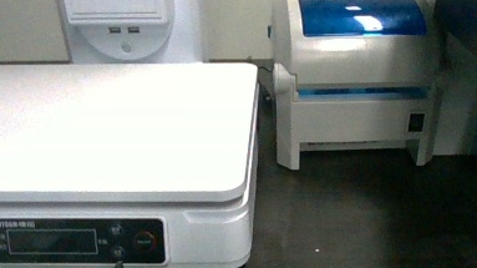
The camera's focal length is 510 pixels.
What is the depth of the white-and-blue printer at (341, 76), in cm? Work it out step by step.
Physical span ≈ 16.9 cm
Opposite edges: (274, 79), (446, 73)
Apparent span = √((446 - 274)² + (79 - 73)²) = 172 px
Distance from the camera = focal length · physical span / apparent span = 510 · 16.9 / 172 = 50.1 cm
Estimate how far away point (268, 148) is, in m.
0.58
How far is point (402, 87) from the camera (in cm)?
51.3
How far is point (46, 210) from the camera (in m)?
0.36
